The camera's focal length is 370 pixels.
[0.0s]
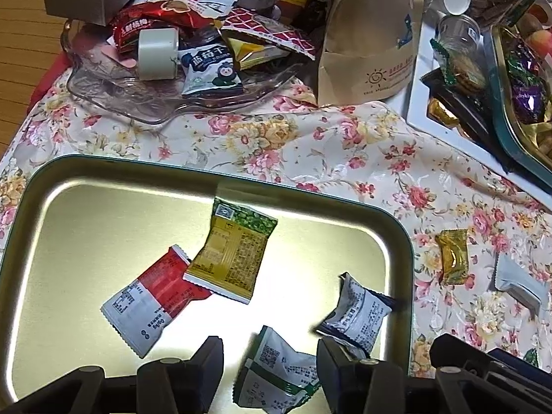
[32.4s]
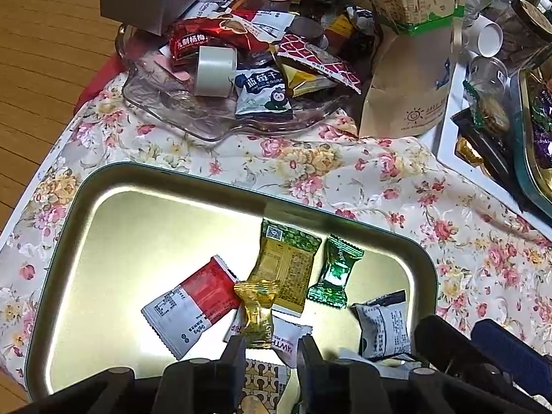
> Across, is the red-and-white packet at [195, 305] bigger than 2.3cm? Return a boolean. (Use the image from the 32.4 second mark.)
true
